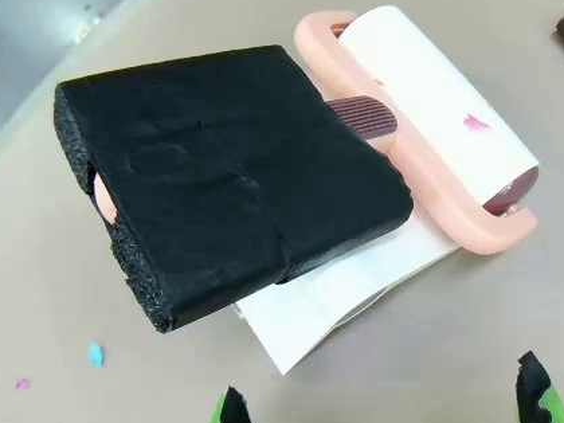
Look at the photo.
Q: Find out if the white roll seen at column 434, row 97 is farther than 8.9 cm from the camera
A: yes
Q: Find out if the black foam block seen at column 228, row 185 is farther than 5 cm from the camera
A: yes
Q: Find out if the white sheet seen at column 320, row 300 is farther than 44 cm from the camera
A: no
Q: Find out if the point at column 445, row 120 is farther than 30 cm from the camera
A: no
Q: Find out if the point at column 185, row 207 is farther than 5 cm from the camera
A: yes
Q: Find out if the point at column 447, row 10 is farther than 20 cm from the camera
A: yes
